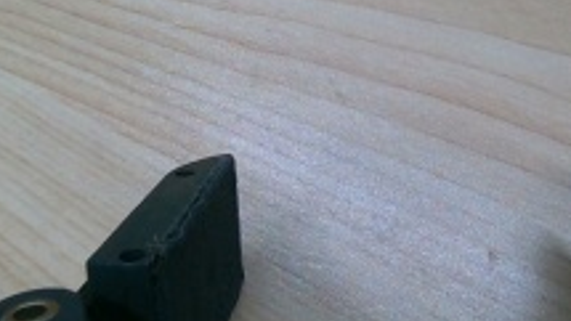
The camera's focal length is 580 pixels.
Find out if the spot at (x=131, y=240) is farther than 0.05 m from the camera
yes

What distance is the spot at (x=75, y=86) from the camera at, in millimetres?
134 mm

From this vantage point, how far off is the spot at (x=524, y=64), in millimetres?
125 mm

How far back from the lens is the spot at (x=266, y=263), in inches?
4.2 in

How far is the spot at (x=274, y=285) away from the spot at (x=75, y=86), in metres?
0.065 m

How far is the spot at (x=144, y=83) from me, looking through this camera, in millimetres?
132 mm

